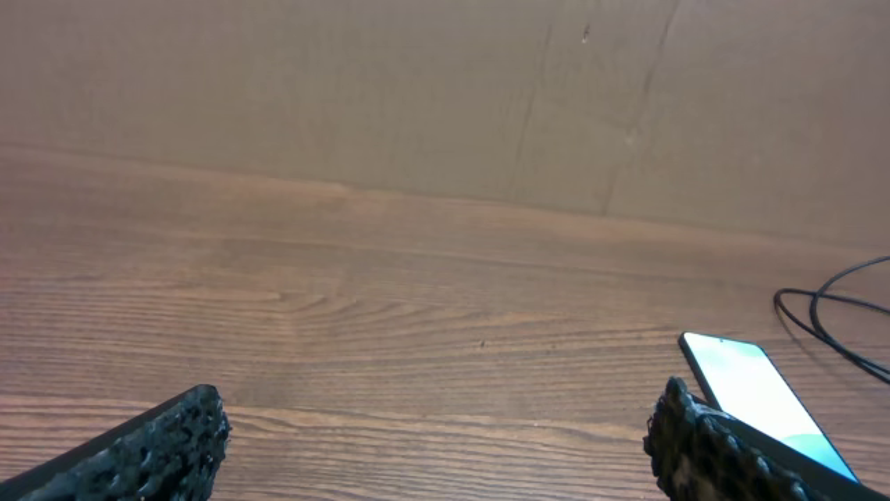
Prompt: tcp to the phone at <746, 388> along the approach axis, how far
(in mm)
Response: 206mm

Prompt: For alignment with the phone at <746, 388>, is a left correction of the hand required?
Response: no

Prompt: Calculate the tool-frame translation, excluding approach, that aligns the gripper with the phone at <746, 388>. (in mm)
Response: 242mm right, then 187mm down

